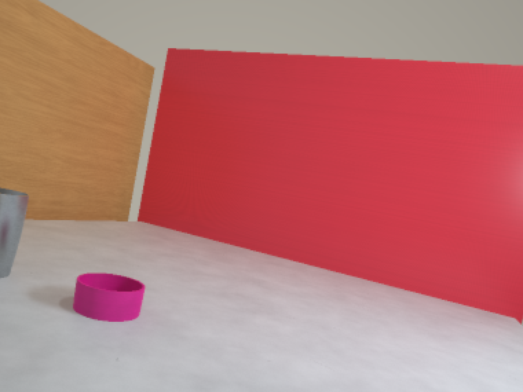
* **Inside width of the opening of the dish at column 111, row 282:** 6 centimeters
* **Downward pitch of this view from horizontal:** 0°
